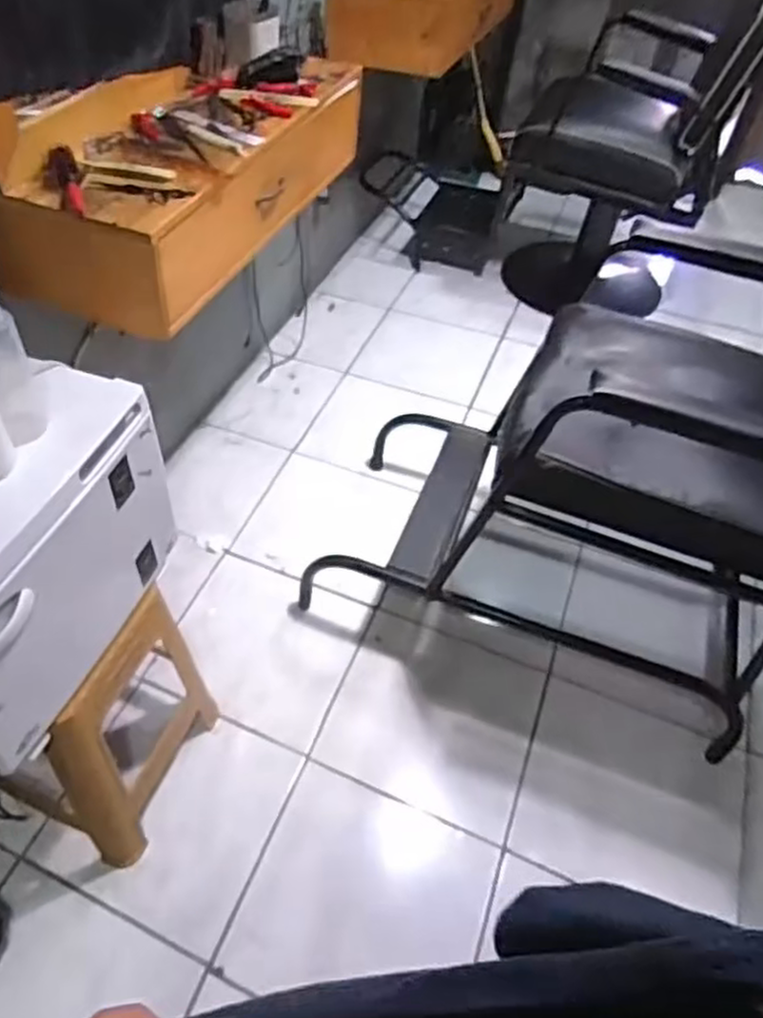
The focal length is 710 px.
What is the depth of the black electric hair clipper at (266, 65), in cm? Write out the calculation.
Edges: (237, 70), (304, 62)
Real span ≈ 13.1 cm
Span in pixels = √((304 - 237)² + (70 - 62)²) = 67 px
Distance from the camera = focal length · real span / span in pixels = 710 · 13.1 / 67 = 138.8 cm
